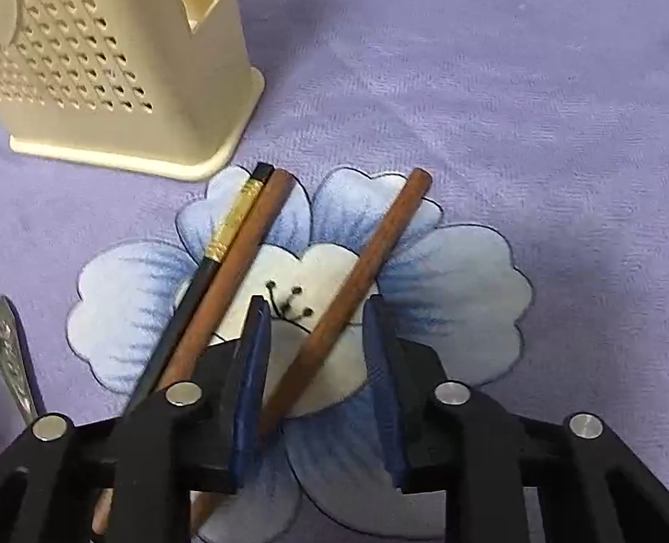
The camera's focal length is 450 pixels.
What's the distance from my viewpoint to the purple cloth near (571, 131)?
Around 15.0 cm.
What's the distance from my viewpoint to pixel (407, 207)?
Around 14.5 cm.
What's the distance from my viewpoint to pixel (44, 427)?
Around 6.6 cm.
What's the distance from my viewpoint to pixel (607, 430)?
Around 7.2 cm.
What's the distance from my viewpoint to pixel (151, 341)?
Around 13.7 cm.
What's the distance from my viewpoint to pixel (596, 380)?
Around 11.2 cm.
